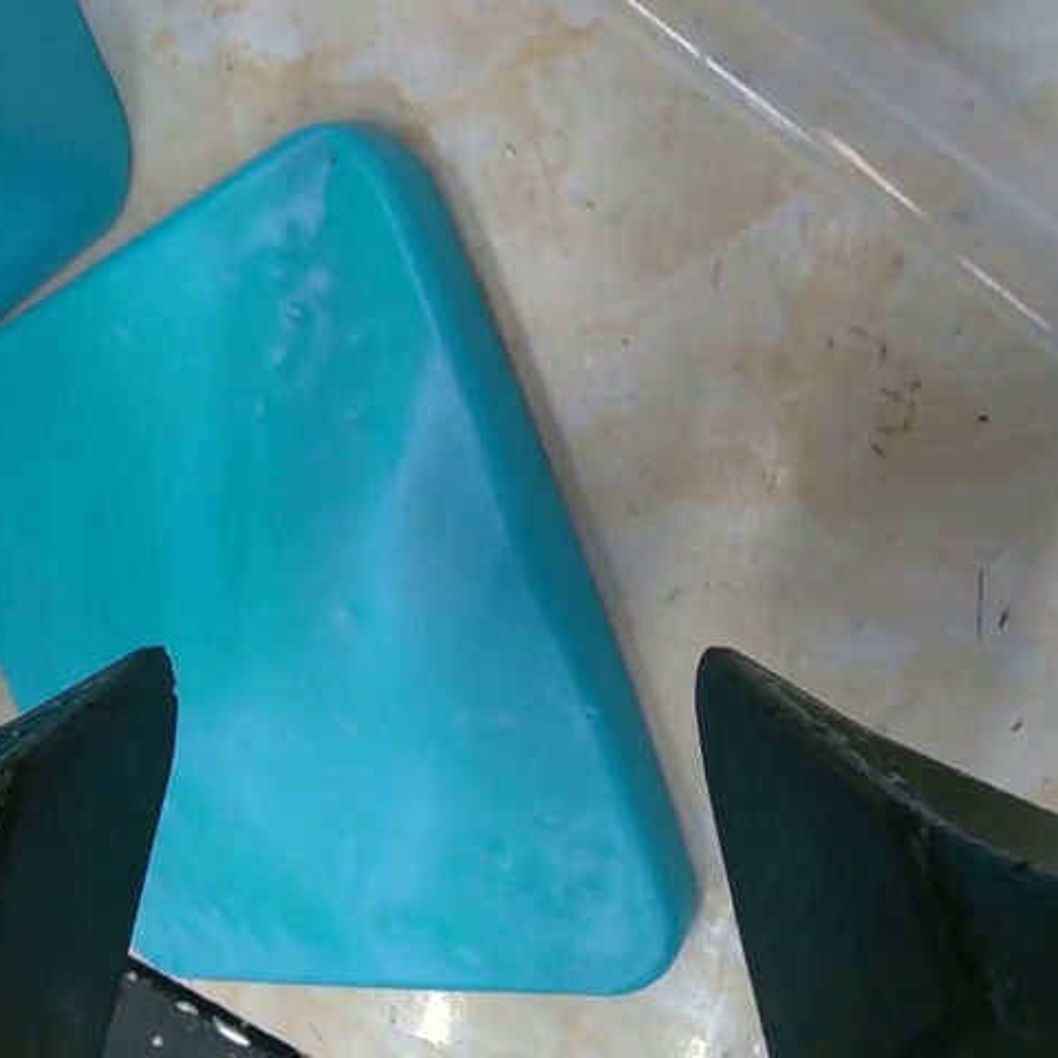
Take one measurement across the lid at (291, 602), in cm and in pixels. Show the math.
True size ≈ 18.1 cm
Opposite edges: (136, 239), (457, 989)
Size in the image = sqrt((457 - 136)^2 + (989 - 239)^2) = 816 px
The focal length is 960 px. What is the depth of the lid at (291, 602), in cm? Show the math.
Distance from the camera = focal length * true size / size in the image = 960 * 18.1 / 816 = 21.3 cm
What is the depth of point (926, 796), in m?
0.09
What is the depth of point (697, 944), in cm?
19.6
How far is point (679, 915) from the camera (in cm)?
18.7
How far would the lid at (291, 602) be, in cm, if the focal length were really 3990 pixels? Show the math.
Distance from the camera = focal length * true size / size in the image = 3990 * 18.1 / 816 = 88.5 cm
